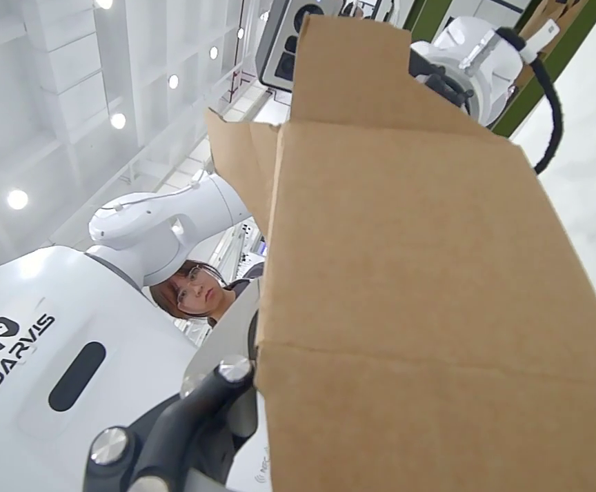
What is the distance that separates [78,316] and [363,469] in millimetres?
343

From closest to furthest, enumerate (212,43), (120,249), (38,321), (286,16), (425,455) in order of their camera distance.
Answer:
1. (425,455)
2. (286,16)
3. (38,321)
4. (120,249)
5. (212,43)

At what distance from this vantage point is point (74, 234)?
4445 millimetres

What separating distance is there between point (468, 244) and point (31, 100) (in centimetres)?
528.6

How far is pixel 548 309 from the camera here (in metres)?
0.069

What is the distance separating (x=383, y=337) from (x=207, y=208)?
466 mm

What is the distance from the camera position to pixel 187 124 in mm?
6247

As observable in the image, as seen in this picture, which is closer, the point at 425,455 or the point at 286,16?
the point at 425,455

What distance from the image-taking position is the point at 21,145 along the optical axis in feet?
12.629

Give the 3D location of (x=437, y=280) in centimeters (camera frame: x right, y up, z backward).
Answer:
(3.1, -0.7, -7.3)

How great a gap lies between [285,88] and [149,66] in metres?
6.042

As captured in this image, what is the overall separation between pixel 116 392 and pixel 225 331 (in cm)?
28.9

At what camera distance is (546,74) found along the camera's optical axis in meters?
0.217

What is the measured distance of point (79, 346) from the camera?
29.5 centimetres

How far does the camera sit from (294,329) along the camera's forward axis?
6.3 centimetres

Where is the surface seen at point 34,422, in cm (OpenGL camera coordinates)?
(-22.8, -15.1, -25.2)

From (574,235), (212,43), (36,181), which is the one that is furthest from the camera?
(212,43)

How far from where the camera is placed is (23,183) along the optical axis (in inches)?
150.89

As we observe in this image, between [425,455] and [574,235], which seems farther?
[574,235]

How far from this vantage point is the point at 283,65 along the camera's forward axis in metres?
0.217

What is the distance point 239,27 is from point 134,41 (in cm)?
284.1

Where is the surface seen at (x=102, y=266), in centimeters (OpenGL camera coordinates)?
(-23.8, -2.3, -38.1)

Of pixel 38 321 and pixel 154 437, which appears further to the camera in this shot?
pixel 38 321
